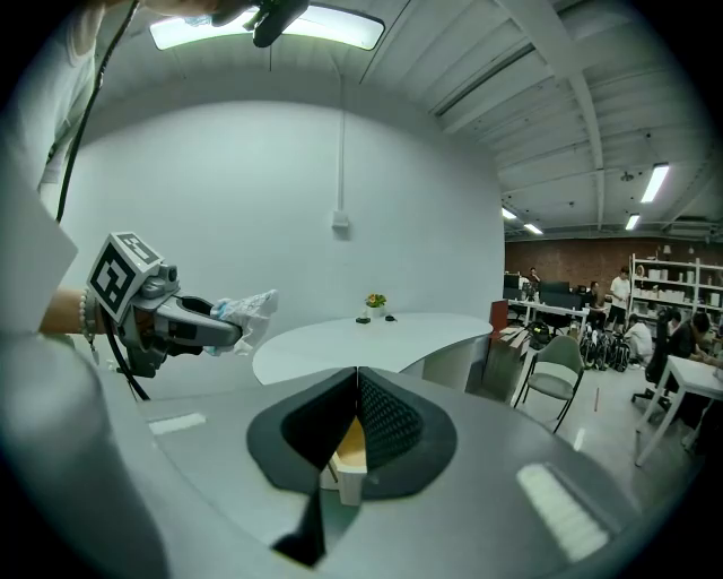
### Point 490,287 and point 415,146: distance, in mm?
1529 millimeters

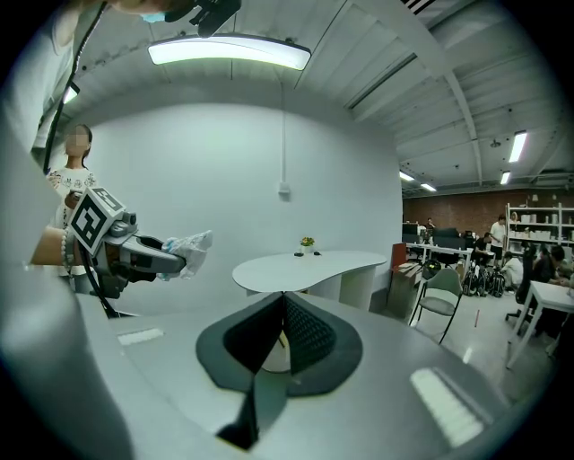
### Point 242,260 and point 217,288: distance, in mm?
343 millimeters

